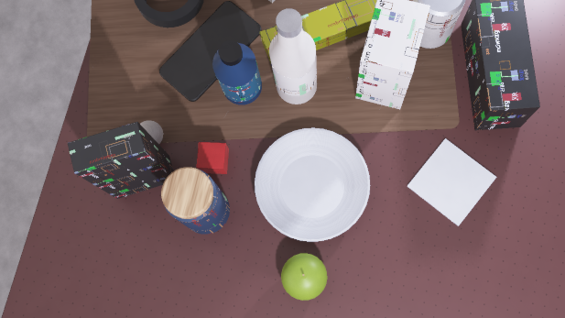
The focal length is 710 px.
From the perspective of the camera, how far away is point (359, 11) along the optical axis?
1.029 metres

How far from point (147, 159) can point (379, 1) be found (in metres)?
0.351

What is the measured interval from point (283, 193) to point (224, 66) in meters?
0.201

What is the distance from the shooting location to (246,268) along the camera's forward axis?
39.10 inches

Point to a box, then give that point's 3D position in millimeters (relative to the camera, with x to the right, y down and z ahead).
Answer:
(121,160), at (-193, 2, 857)

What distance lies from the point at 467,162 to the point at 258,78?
1.040ft

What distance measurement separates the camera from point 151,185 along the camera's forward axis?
1010 mm

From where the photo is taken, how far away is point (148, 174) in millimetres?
951

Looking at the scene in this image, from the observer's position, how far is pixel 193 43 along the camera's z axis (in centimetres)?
106.2

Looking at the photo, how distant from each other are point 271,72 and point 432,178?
0.917 feet

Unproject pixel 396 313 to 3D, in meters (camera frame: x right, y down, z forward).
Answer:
(0.153, 0.209, 0.968)

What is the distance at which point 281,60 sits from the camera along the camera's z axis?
89.4 centimetres

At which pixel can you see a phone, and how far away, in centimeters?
[202, 47], 106.0 centimeters

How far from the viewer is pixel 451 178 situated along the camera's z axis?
100.1 centimetres

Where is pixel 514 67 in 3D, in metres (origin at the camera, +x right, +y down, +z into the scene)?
(0.304, -0.120, 0.931)

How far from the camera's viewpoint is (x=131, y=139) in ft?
2.796

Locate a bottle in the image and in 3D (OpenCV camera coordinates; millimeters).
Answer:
[237, 72], at (-59, -113, 939)
